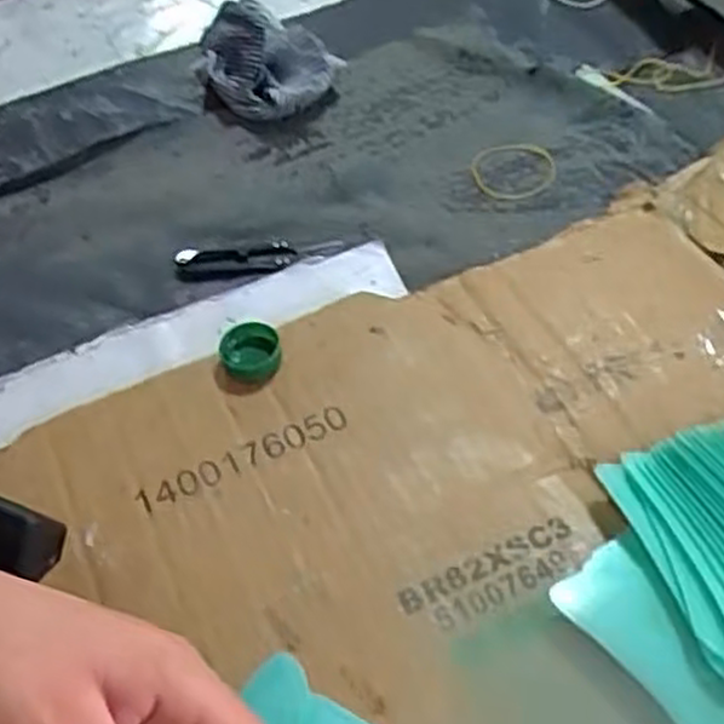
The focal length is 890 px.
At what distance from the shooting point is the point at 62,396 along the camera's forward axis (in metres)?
0.474

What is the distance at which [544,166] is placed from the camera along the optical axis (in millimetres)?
564

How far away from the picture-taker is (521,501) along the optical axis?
0.406 metres

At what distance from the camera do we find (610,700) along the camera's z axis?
0.346 metres

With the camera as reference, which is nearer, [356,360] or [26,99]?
[356,360]

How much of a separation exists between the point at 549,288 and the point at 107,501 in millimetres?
257

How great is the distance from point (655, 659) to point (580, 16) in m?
0.531

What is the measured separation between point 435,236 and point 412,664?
0.851 feet

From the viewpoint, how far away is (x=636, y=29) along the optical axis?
0.672 meters

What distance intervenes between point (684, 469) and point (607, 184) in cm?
22.5

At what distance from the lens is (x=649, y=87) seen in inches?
24.67

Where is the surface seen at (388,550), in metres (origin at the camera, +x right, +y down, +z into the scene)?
(0.011, 0.083, 0.394)

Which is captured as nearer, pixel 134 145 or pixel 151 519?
pixel 151 519

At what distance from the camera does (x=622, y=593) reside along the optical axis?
0.365 metres

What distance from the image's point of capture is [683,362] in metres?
0.459

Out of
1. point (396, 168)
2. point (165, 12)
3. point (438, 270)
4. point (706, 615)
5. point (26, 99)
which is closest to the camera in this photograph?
point (706, 615)

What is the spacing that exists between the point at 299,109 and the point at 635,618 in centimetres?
39.7

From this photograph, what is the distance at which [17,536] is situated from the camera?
1.067 ft

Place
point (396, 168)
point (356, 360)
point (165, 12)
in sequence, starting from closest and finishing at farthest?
point (356, 360) < point (396, 168) < point (165, 12)

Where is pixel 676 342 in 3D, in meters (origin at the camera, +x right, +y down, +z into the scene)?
(0.161, -0.010, 0.463)

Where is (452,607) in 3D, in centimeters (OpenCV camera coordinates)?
(3.8, 10.3, 37.8)

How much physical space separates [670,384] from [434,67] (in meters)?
0.313

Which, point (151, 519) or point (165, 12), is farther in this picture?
point (165, 12)
